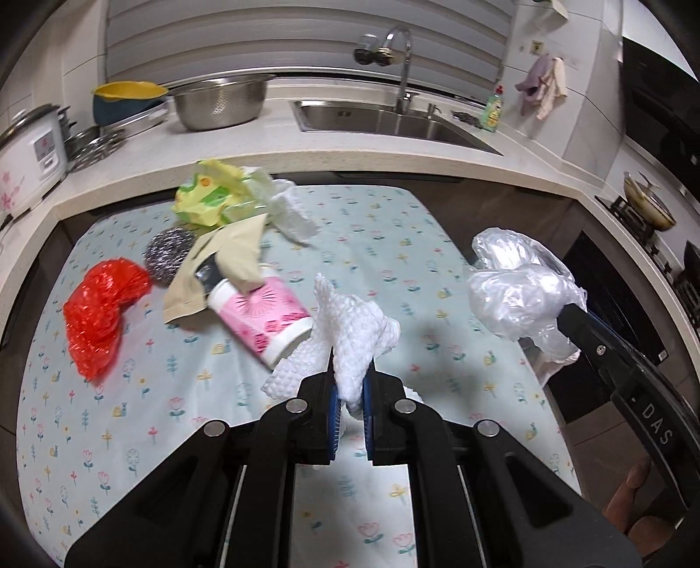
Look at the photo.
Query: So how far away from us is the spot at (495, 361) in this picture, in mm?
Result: About 254 millimetres.
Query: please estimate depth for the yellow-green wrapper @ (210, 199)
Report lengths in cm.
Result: 32.9 centimetres, roughly.
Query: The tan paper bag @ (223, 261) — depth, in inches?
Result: Roughly 8.8 inches from the viewpoint.
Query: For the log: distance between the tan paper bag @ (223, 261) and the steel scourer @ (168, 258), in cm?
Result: The distance is about 10.6 centimetres.
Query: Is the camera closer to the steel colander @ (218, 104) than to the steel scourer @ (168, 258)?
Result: no
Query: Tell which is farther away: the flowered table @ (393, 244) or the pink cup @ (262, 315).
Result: Probably the flowered table.
